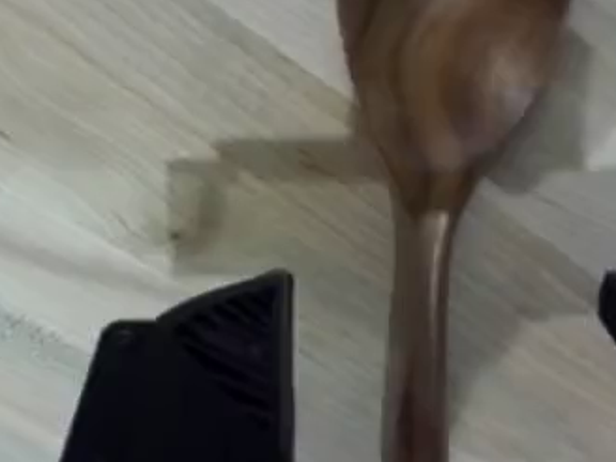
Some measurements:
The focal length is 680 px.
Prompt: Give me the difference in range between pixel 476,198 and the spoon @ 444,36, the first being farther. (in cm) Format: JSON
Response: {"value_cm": 4.3}

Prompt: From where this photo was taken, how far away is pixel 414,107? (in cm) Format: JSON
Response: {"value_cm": 21.3}

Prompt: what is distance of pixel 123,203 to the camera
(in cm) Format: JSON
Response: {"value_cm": 24.4}

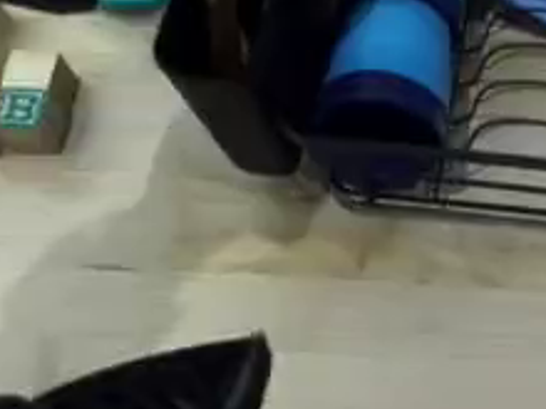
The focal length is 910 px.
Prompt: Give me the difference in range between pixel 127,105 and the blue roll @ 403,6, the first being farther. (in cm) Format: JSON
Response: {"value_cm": 11.3}

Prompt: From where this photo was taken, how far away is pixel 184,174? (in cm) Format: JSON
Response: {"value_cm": 59.6}

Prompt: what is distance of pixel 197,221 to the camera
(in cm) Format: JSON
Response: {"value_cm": 57.7}

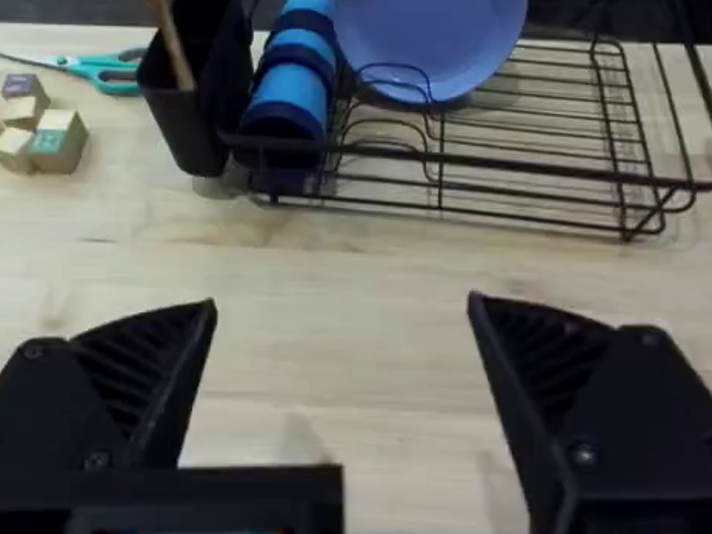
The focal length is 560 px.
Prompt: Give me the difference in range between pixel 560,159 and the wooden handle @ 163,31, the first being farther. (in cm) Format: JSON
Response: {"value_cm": 11.4}

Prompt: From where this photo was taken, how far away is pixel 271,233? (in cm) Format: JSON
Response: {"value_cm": 50.3}

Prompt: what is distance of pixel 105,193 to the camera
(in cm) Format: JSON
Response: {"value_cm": 52.3}

